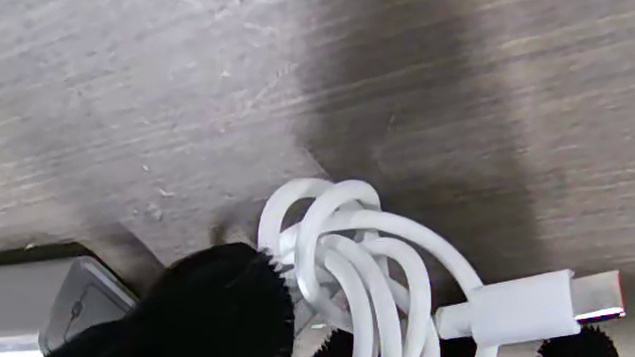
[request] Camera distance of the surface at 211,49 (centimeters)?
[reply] 10.7 cm.
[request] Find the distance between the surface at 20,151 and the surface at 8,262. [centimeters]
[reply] 5.0 cm.
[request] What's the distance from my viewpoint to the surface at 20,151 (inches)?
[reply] 5.4 in.
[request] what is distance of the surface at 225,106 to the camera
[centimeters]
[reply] 11.5 cm.
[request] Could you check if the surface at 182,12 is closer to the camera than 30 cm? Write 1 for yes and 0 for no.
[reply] 1
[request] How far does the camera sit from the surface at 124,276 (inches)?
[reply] 6.5 in.
